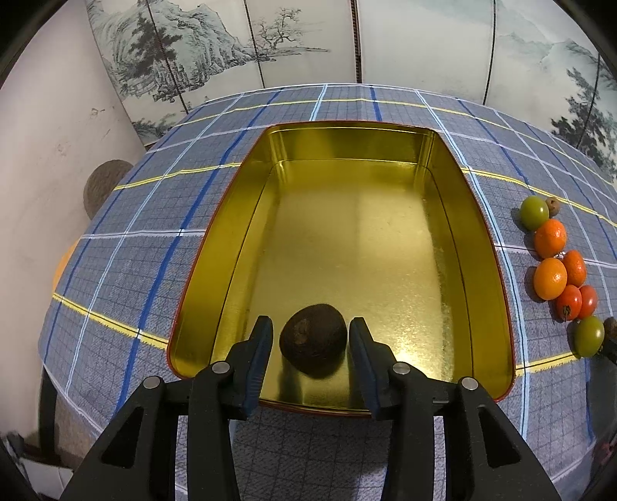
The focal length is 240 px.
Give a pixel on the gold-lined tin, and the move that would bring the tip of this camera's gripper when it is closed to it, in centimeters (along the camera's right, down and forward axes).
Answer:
(498,278), offset (10.6, -2.5, -2.9)

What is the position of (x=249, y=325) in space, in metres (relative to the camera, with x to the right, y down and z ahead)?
(-0.041, 0.045, 0.155)

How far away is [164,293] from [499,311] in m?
0.245

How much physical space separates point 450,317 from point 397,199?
0.118 metres

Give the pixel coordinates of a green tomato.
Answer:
(534, 212)

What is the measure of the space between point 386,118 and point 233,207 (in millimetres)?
285

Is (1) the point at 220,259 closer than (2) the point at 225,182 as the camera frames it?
Yes

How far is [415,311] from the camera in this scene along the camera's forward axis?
0.483 ft

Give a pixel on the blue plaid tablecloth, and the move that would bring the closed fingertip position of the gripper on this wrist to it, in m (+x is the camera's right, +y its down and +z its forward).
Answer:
(147, 247), offset (-0.175, -0.049, 0.083)

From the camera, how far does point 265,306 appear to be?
0.162 metres

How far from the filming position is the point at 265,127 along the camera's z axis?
1.063 ft

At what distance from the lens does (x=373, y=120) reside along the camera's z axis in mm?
304

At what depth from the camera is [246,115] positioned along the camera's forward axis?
36.8cm

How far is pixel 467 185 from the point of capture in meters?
0.139

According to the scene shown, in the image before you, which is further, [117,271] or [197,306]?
[117,271]

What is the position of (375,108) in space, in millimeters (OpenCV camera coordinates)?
(114, -257, 331)

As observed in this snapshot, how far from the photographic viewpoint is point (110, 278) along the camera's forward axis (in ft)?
0.647

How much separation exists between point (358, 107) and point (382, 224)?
0.273m

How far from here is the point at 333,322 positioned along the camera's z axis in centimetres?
12.3

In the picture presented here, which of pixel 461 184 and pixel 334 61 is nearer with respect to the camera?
pixel 461 184

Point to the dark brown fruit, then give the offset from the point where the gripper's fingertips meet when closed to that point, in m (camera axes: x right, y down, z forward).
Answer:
[313,338], offset (0.003, 0.006, -0.011)
